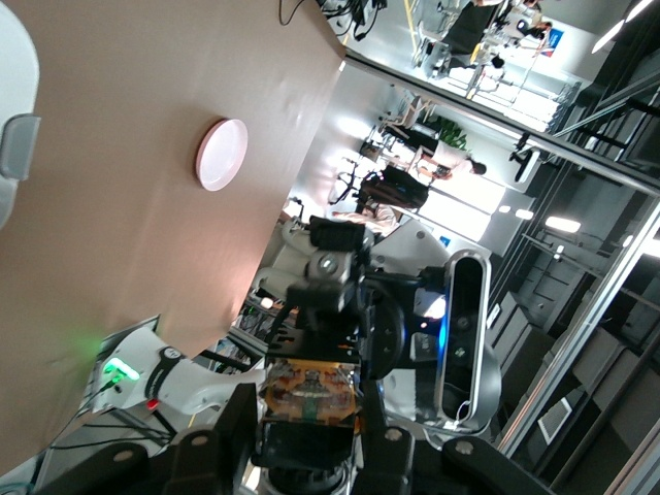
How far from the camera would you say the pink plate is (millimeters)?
953
